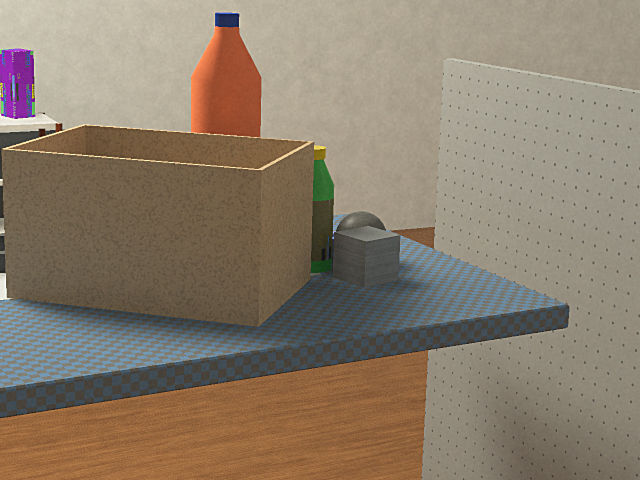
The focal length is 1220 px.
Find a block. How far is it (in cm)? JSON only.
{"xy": [366, 256], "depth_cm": 145.8}
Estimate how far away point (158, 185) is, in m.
1.30
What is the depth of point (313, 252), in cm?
151.6
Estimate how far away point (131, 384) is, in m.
1.17
